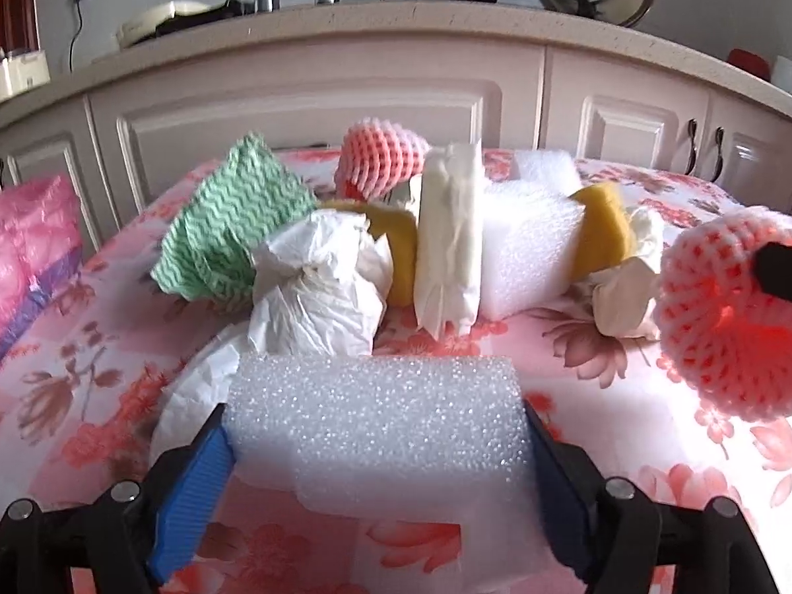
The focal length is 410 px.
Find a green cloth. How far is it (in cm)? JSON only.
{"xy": [251, 195], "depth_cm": 25.2}
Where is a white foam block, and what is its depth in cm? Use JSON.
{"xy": [530, 233], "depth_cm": 20.2}
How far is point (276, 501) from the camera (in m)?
0.147
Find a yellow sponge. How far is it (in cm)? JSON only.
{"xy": [607, 239], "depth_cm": 20.5}
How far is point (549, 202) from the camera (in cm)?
21.2
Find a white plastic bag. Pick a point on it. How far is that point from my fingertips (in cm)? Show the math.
Where the fingertips would meet: pixel (372, 410), depth ≈ 13.1 cm
White plastic bag: pixel (453, 174), depth ≈ 18.0 cm
Ahead = object depth - fingertip depth = 18.0 - 13.1 = 4.9 cm
Right of the fingertips ≈ 3.7 cm
Down from the fingertips ≈ -9.5 cm
Total distance = √(ahead² + right² + down²) = √(4.9² + 3.7² + (-9.5)²) = 11.3 cm
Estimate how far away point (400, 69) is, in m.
0.478
